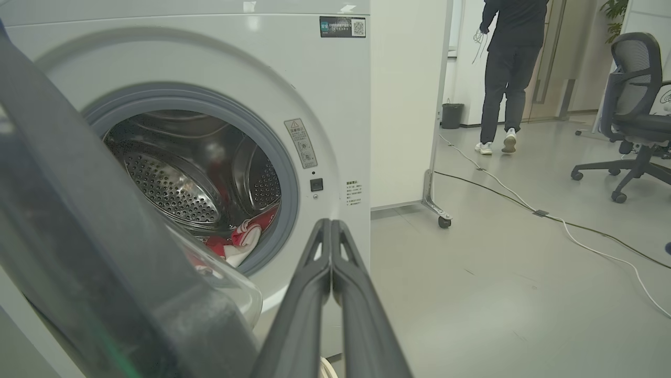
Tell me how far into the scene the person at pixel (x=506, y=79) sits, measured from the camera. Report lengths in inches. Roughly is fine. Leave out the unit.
77
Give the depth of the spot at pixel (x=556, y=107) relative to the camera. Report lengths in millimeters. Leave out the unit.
3353
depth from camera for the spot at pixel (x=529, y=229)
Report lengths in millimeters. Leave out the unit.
1162
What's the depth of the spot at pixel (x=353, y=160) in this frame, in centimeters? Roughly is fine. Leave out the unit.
42
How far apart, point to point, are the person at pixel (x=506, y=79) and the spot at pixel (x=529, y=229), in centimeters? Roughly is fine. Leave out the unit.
141
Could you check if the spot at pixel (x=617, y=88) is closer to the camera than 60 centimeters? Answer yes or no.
no
